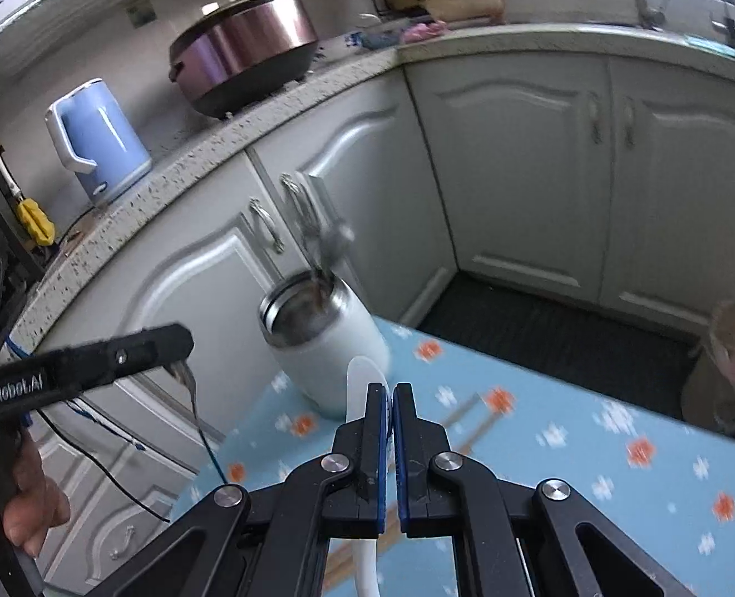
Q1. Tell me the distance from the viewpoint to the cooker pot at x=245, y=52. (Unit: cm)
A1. roughly 46.7 centimetres

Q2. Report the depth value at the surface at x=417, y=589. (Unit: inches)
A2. roughly 7.8 inches

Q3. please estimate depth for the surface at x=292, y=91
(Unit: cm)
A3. roughly 47.9 centimetres

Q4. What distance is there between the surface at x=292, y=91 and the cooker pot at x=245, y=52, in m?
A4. roughly 0.140 metres

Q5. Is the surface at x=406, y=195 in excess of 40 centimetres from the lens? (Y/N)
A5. Y

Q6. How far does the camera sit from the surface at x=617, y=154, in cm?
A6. roughly 50.1 centimetres

